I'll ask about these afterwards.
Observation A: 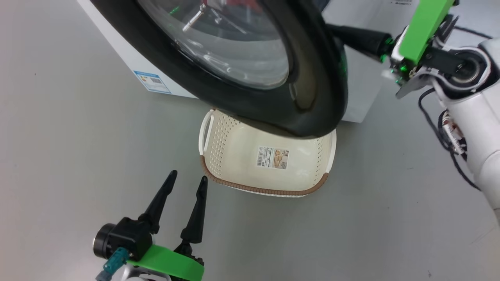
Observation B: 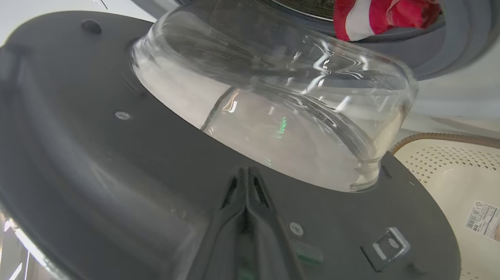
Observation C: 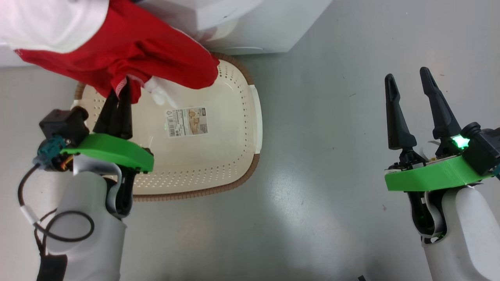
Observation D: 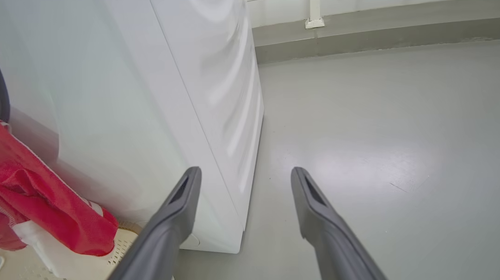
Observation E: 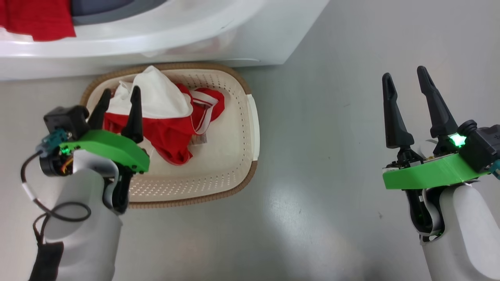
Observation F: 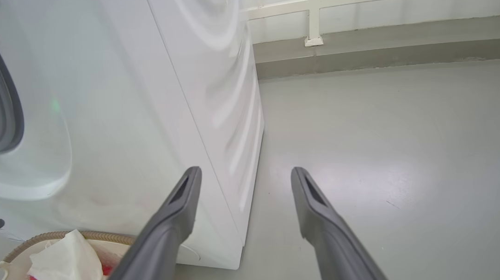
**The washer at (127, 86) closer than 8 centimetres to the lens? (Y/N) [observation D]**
N

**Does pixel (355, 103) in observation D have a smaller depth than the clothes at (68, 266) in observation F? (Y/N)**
N

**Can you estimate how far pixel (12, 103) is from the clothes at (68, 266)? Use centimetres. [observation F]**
around 25.8 centimetres

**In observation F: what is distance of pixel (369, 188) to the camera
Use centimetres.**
around 47.6 centimetres

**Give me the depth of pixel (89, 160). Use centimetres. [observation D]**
around 23.3 centimetres

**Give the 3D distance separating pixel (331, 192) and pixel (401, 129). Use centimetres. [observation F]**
around 26.9 centimetres

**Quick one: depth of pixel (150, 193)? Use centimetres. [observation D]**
around 26.7 centimetres

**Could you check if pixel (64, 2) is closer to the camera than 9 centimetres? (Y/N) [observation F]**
N

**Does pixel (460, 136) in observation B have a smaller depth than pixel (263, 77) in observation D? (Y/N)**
Y

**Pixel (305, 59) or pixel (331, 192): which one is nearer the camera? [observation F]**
pixel (331, 192)

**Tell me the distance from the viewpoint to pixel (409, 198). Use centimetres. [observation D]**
around 41.7 centimetres

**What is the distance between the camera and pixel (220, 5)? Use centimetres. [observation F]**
around 31.4 centimetres

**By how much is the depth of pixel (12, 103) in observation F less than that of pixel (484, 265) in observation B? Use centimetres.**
18.7 centimetres

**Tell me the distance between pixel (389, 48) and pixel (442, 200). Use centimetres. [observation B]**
around 35.8 centimetres

